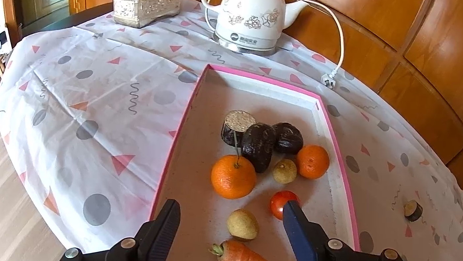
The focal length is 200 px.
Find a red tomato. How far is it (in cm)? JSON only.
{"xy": [277, 201], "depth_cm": 17.6}
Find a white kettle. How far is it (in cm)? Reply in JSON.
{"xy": [253, 11], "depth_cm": 33.1}
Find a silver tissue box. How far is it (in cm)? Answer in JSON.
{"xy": [139, 5], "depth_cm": 36.2}
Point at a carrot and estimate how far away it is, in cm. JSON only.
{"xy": [233, 254], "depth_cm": 13.9}
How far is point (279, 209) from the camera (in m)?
0.174
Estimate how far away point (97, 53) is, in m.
0.307
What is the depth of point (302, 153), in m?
0.211
